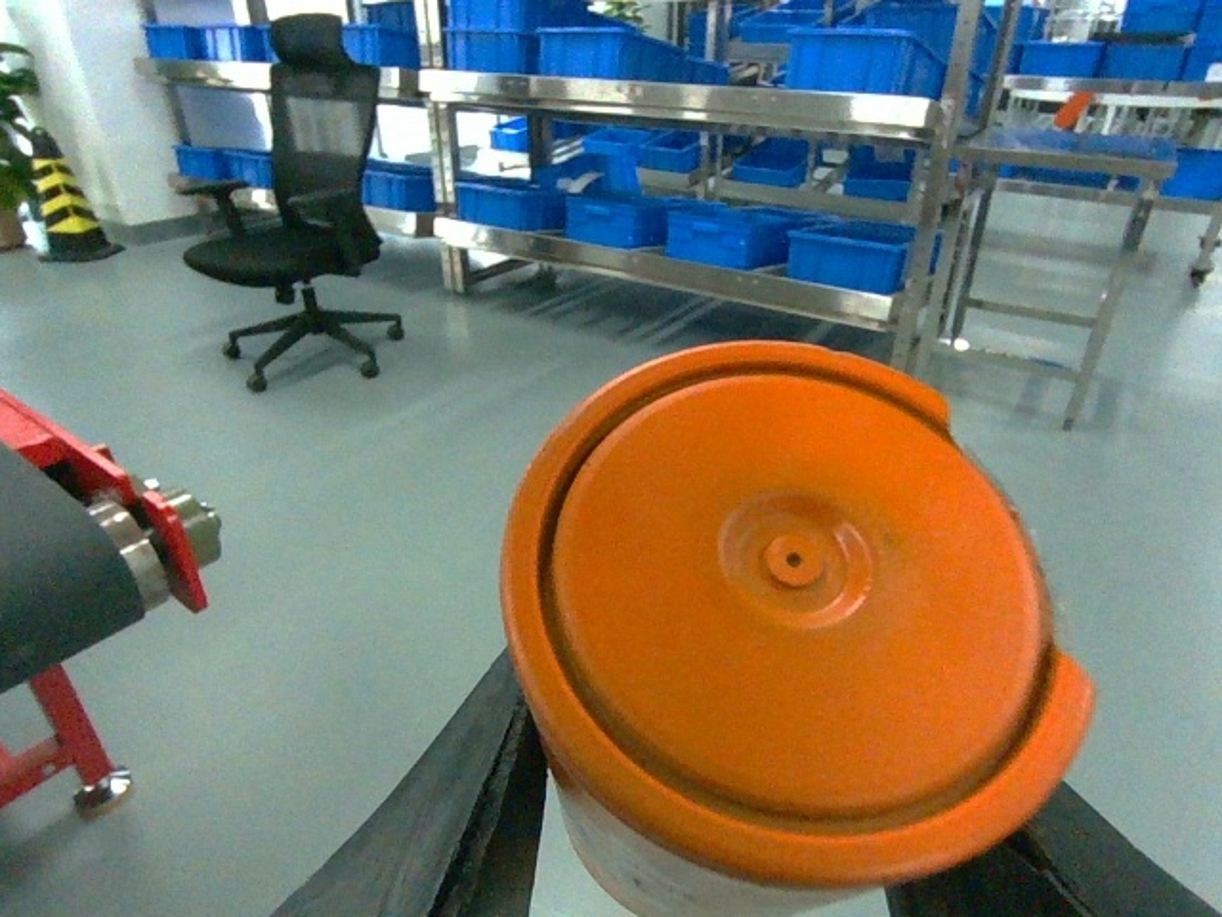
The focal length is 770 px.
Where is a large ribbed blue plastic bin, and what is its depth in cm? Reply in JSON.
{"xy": [888, 62], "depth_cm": 202.5}
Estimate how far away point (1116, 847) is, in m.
0.066
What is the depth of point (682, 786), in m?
0.061
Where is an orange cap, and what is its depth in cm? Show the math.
Pixel: (778, 619)
Edges: (664, 357), (890, 882)
Size in the image = sqrt((890 - 664)^2 + (882 - 357)^2) = 572 px
Actual size ≈ 4.8 cm
Depth = focal length * actual size / size in the image = 770 * 4.8 / 572 = 6.5 cm
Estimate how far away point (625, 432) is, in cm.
6.7
